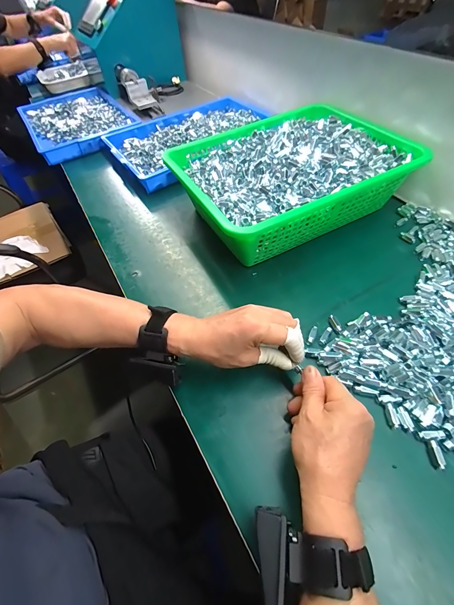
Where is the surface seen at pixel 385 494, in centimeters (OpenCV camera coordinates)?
(16.4, 19.8, 30.2)

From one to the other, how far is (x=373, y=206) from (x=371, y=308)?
0.222 metres

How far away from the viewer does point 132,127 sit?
828mm

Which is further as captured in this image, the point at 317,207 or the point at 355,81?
the point at 355,81

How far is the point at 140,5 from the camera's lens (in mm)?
935

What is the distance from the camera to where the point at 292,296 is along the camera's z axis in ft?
1.541

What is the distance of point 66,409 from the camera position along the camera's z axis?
44.80 inches

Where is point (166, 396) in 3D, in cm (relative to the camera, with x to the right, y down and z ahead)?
(-22.9, 35.4, 110.8)

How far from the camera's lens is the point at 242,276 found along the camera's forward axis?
0.504 meters

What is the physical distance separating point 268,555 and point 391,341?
0.283 meters

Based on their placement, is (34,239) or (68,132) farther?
(34,239)

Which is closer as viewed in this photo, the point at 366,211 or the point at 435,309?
the point at 435,309

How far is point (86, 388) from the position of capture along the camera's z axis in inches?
46.66

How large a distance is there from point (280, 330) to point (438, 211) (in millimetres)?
438

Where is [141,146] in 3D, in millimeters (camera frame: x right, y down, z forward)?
(-228, -413, 778)

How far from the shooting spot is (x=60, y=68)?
4.096ft

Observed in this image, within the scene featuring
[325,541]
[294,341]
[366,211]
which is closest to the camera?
[325,541]

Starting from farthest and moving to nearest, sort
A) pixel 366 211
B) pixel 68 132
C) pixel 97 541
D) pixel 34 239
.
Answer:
pixel 34 239, pixel 68 132, pixel 366 211, pixel 97 541

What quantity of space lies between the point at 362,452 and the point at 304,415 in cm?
6.0

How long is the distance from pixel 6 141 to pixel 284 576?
1835 millimetres

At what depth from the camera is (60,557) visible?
32.2cm

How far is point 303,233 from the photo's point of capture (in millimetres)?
489

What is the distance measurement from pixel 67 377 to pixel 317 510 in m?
1.231
